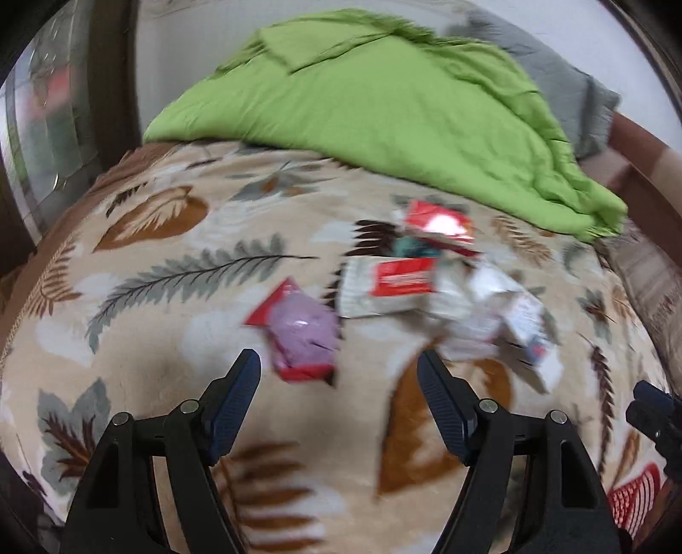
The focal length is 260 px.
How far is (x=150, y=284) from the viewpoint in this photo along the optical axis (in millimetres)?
208

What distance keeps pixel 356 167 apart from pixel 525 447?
0.487 m

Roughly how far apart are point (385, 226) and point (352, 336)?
17.9 centimetres

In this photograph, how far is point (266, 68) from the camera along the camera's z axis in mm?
400

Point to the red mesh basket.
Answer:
[633,499]

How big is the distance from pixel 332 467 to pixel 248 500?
0.059 metres

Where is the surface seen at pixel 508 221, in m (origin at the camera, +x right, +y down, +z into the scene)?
(0.340, -0.125, 0.439)

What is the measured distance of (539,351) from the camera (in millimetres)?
190

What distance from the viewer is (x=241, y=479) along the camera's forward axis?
0.396 feet

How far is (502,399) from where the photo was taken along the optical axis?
0.614 feet

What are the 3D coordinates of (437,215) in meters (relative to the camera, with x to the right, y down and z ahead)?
(0.106, -0.074, 0.265)

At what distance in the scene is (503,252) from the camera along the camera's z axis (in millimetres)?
355

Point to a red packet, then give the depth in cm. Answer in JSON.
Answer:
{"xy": [439, 224], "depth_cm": 25.9}

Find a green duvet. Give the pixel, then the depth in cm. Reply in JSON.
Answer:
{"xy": [384, 98], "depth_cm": 42.6}

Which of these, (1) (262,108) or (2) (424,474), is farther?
(1) (262,108)

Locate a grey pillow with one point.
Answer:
(567,85)

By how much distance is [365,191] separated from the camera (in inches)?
15.52

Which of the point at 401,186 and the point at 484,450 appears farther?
the point at 401,186

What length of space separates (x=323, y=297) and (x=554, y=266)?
1.294 ft

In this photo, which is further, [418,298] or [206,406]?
[418,298]

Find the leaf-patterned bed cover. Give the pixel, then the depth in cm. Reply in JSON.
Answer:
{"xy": [171, 264], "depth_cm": 23.1}

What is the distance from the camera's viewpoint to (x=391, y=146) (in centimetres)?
43.4
